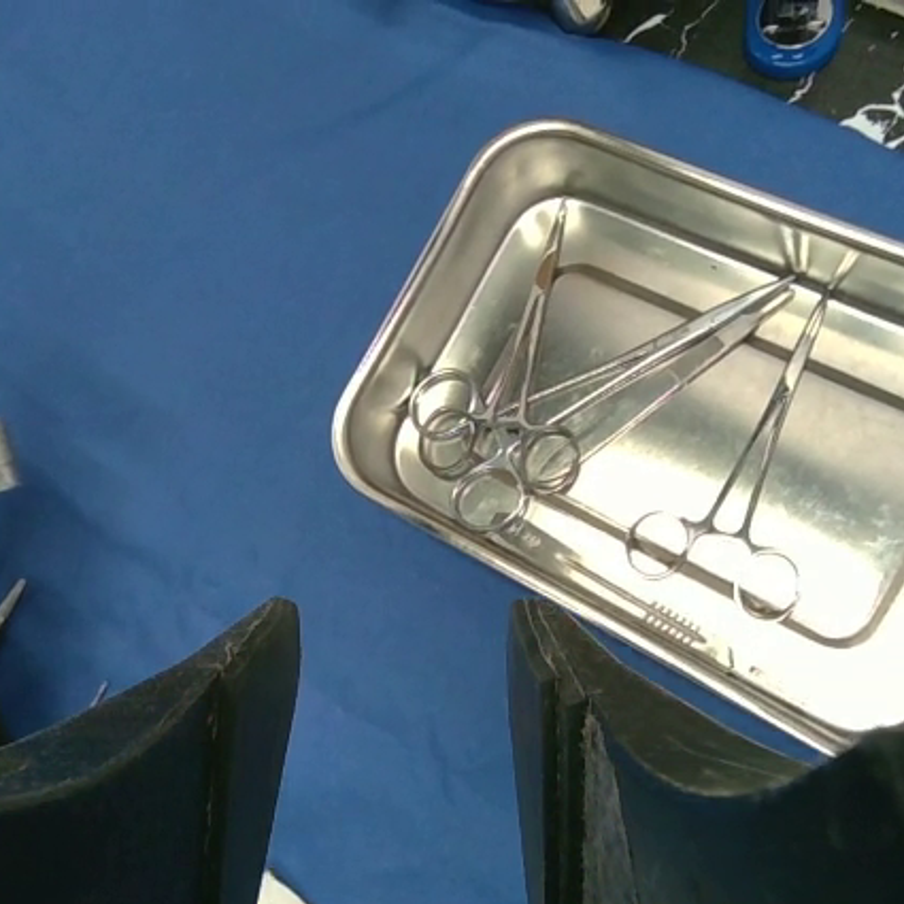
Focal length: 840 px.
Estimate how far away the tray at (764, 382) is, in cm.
28.2
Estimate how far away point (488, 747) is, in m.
0.32
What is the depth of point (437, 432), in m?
0.35
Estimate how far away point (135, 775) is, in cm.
7.0
